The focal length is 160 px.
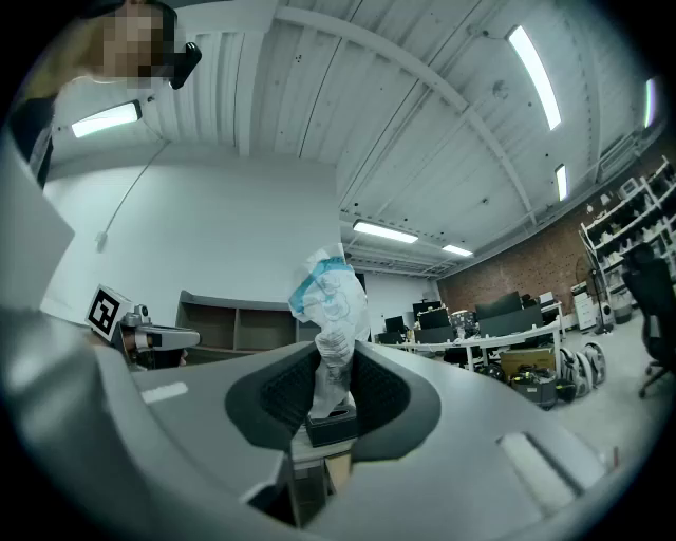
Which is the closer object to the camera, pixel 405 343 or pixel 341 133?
pixel 341 133

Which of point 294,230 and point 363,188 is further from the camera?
point 363,188

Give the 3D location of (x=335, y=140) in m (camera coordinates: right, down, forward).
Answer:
(-0.037, -1.325, 1.422)

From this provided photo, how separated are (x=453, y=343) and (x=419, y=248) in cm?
242.3

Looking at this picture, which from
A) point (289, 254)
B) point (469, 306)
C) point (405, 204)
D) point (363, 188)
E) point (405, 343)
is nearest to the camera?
point (289, 254)

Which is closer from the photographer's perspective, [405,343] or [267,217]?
[267,217]

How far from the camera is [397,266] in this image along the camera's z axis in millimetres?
4453

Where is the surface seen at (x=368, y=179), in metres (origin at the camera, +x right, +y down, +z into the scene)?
(0.378, -1.132, 1.908)

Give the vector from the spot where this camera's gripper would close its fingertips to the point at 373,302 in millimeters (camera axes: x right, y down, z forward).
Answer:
(921, 915, 4023)

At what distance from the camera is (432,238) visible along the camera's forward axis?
3.31 meters

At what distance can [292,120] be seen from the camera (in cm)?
118.8

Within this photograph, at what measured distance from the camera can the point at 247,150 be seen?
122.7cm

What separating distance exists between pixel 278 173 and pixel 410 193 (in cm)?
184.5

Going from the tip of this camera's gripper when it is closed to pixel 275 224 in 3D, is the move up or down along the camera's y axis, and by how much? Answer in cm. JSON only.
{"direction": "up", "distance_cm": 36.3}

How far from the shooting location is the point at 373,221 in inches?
106.74

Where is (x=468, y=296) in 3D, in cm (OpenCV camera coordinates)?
(386.2, 89.9, 396.6)

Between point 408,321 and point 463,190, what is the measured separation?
3.51m

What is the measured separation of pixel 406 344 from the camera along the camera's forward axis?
2.69m

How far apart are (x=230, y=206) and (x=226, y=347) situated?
0.96m

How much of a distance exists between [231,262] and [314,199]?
879 mm

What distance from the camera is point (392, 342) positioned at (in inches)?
122.01

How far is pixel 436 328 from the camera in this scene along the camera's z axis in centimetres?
223.5

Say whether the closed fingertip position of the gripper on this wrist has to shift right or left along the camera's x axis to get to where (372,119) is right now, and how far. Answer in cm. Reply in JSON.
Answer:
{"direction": "right", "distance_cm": 33.6}

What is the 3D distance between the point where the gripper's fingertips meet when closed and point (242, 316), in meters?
0.90

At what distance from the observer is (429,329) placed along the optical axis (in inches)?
92.67

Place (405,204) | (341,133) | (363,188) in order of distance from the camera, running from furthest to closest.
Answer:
(405,204) → (363,188) → (341,133)

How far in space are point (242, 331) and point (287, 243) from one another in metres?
0.64
